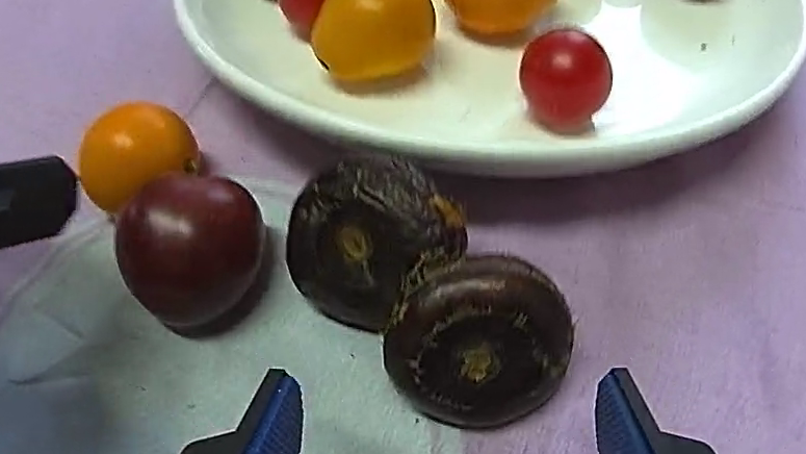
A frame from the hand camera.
Input: What does the dark red tomato located at column 565, row 72 measure across?
Output: 1.1 inches
Input: How far away does the white oval ceramic plate sit from the point where this was shot?
Output: 9.0 inches
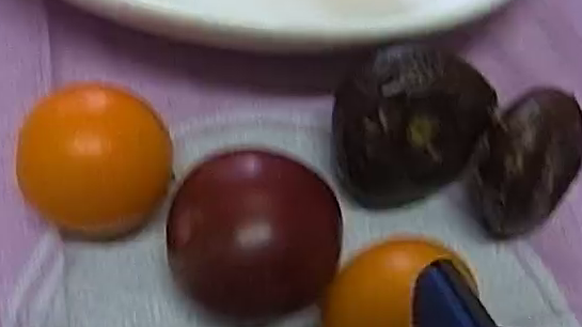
Input: What does the yellow-orange tomato located at column 94, row 155 measure across?
Output: 1.5 inches
Input: How far away does the yellow-orange tomato located at column 94, row 155 sit from the point where this was shot?
Output: 5.9 inches
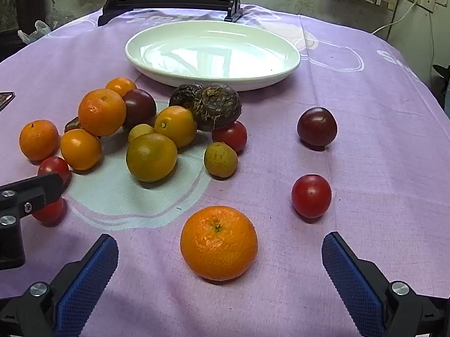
Input: What does the orange located at column 218, row 237 measure across?
Output: 1.7 inches
Input: How far away does the orange located at column 218, row 237 sit from the point where this was shot?
Output: 5.2 inches
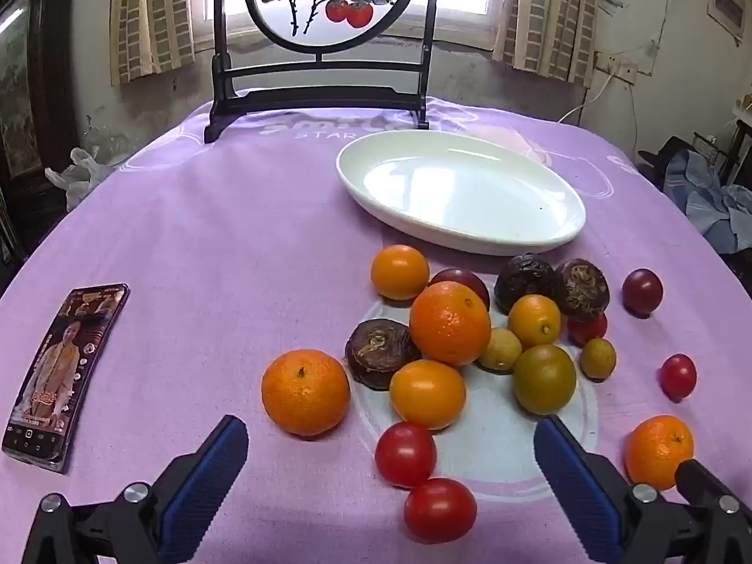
Input: What does the small red tomato located at column 406, row 449 measure across?
Output: 1.1 inches
Input: How far away does the small red tomato located at column 406, row 449 sit from the point where this was shot?
Output: 5.8 inches
